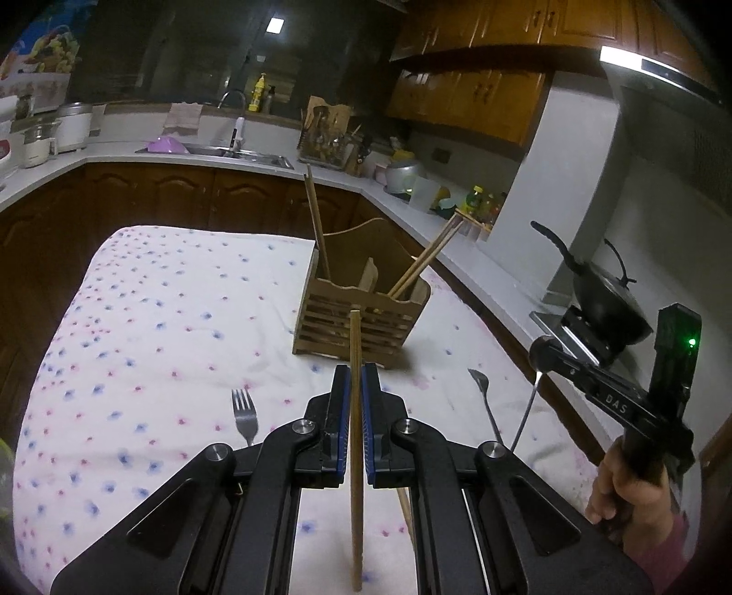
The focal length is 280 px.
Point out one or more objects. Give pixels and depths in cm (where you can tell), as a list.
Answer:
- chopstick (356, 440)
- cloth (160, 321): 31.8 cm

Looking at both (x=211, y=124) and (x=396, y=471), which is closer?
(x=396, y=471)

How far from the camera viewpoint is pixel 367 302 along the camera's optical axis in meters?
0.332

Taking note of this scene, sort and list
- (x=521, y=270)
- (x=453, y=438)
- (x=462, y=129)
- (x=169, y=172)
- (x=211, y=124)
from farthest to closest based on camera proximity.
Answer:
(x=211, y=124), (x=462, y=129), (x=169, y=172), (x=521, y=270), (x=453, y=438)

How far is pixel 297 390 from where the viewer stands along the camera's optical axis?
12.48 inches

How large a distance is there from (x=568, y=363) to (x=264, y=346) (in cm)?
34.7

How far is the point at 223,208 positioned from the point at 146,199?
400 millimetres

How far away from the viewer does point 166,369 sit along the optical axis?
0.266 m

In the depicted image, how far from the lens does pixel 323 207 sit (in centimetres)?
134.5

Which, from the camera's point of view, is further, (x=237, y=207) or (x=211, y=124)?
(x=211, y=124)

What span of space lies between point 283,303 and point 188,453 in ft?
0.923

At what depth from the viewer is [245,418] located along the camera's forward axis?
0.852ft

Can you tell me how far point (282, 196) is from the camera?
4.076 ft

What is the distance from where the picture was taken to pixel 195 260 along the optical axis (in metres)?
0.460

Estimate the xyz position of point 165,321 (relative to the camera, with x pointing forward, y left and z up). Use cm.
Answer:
(32.0, 25.1, -2.7)

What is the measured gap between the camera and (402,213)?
1102 mm

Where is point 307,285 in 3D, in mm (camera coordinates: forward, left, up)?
(313, 50, 17)

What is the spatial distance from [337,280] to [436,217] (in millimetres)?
1122
